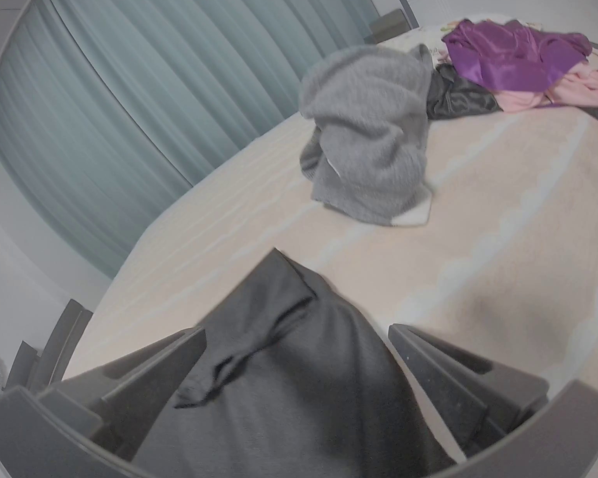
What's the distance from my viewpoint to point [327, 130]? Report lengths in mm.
The camera is separated from point [327, 130] by 169 mm.
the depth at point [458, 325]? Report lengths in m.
Point [458, 325] lies at roughly 0.080 m from the camera.
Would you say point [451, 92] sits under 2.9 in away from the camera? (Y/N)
N
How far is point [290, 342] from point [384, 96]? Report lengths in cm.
The distance of point [290, 342] from point [384, 96] is about 20.6 cm.
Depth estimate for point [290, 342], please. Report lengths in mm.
From the lens, point [290, 342] is about 113 mm away.
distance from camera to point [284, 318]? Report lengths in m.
The camera is separated from point [284, 318] by 0.122 m.
